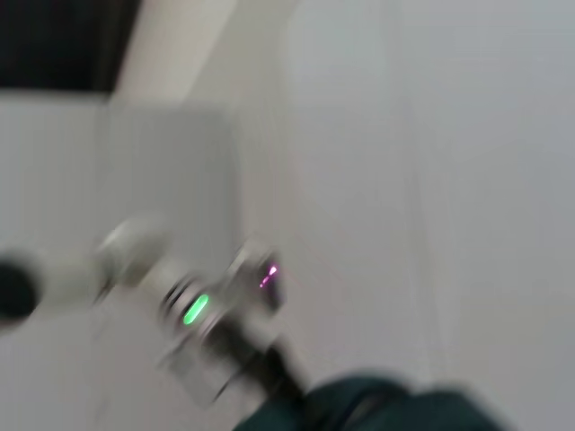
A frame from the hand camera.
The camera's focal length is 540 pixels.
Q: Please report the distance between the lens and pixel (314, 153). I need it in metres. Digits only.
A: 1.058
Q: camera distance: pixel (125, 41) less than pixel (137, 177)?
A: No
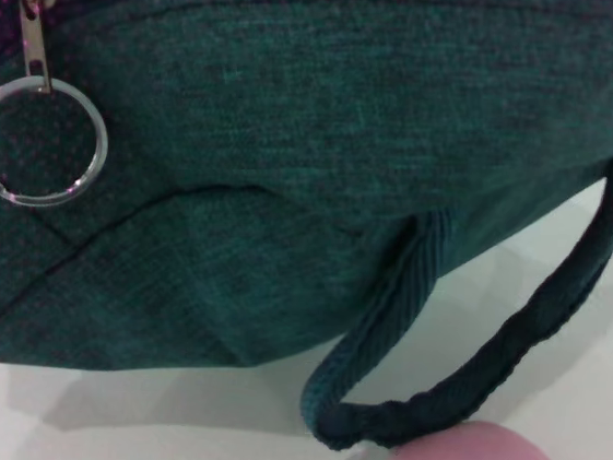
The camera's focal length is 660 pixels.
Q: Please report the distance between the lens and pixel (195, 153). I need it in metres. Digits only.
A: 0.146
